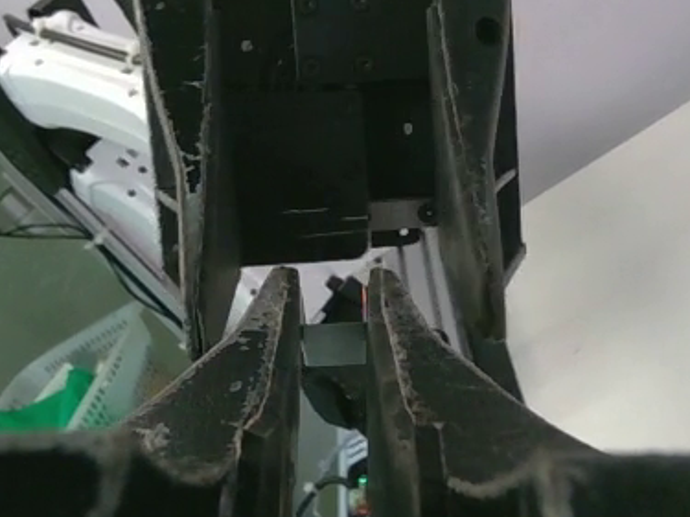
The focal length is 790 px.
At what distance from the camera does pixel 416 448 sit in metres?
0.07

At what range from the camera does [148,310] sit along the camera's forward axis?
936 mm

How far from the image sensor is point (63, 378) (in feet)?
3.22

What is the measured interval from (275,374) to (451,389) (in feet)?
0.07

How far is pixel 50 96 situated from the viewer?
0.46 meters

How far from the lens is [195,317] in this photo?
16.0 cm

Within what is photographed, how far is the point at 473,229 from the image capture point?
164 mm

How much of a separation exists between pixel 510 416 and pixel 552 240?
0.66 m

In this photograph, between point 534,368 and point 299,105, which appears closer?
point 299,105

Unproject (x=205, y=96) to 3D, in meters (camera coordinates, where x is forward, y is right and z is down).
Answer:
(0.189, -0.034, -0.039)

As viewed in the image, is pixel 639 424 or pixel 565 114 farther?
pixel 565 114

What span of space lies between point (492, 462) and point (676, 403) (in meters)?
0.48

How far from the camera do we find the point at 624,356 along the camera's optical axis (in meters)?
0.56

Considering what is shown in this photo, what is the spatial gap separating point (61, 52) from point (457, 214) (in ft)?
1.19

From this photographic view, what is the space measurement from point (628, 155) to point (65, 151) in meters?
0.50

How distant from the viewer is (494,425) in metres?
0.08

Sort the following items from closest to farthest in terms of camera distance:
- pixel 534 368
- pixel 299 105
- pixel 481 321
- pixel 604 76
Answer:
pixel 481 321 < pixel 299 105 < pixel 534 368 < pixel 604 76

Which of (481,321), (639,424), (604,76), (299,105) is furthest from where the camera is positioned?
(604,76)

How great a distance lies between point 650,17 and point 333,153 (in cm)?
64.4

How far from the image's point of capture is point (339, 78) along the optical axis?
221 millimetres

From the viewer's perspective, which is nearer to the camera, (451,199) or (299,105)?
(451,199)

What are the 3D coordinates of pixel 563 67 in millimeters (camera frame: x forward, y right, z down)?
(783, 221, -193)

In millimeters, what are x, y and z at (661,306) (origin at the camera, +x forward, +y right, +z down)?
(570, 227, 34)
